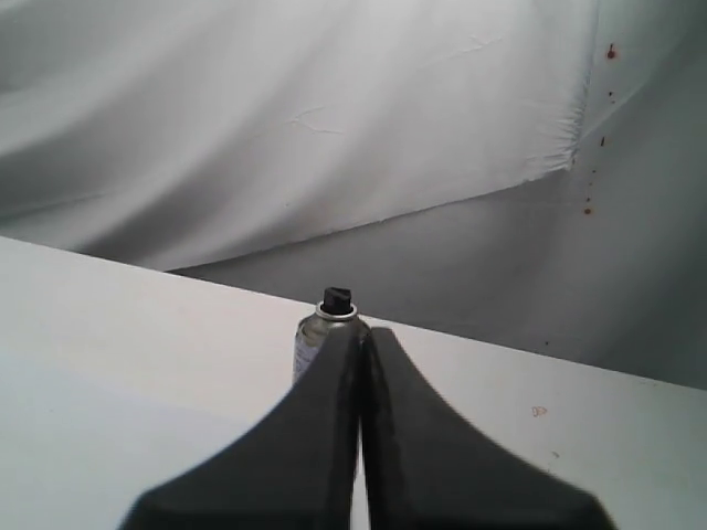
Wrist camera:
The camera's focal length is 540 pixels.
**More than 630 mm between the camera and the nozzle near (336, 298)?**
No

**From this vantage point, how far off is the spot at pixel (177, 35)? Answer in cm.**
It's roughly 100.0 cm from the lens.

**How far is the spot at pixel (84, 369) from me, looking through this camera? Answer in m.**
About 0.568 m.

